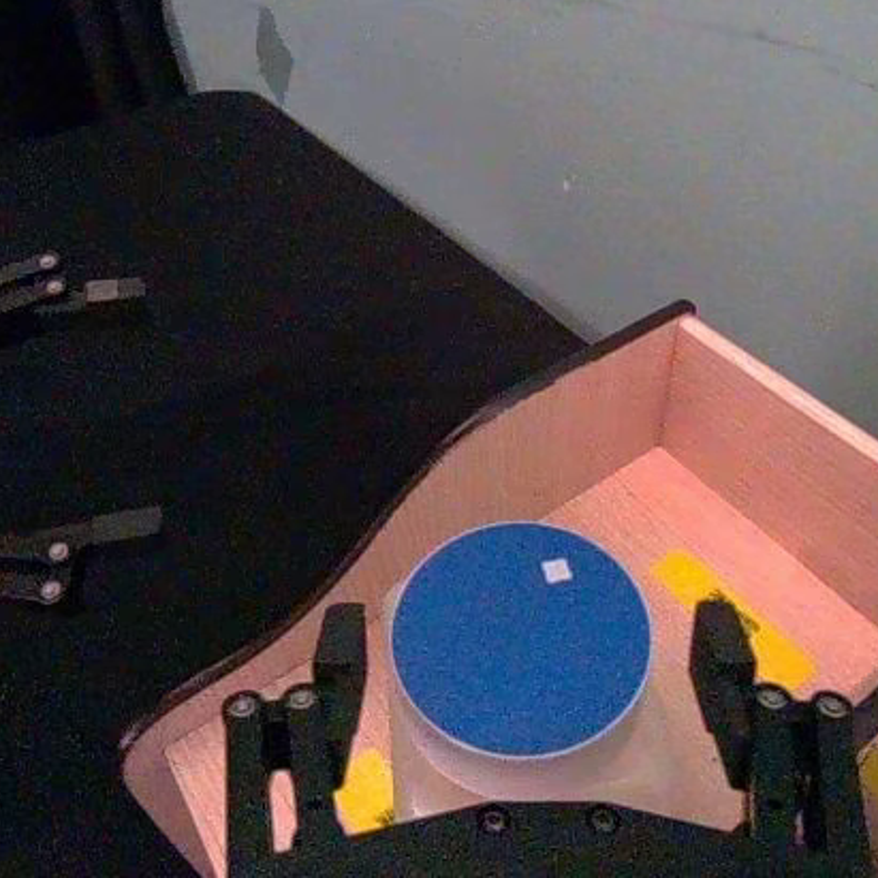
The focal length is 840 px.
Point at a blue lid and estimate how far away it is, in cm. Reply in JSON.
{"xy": [522, 641], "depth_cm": 16.3}
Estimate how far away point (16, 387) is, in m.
0.44
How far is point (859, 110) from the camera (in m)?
0.27
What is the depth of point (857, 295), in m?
0.31
